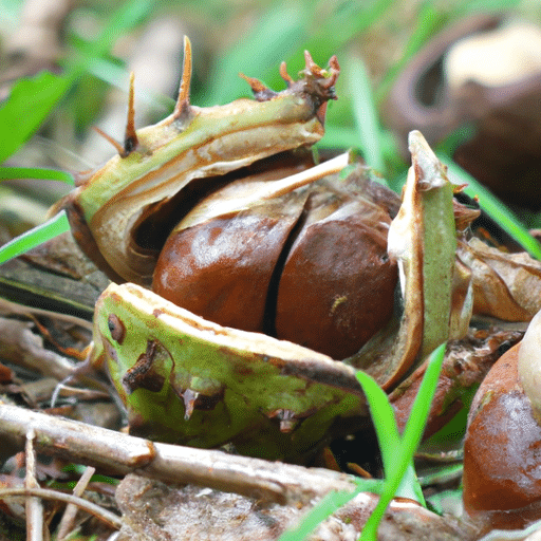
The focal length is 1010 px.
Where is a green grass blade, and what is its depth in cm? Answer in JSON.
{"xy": [389, 437], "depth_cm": 15.2}
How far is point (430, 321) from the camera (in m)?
0.172
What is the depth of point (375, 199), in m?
0.187
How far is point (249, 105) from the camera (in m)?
0.184
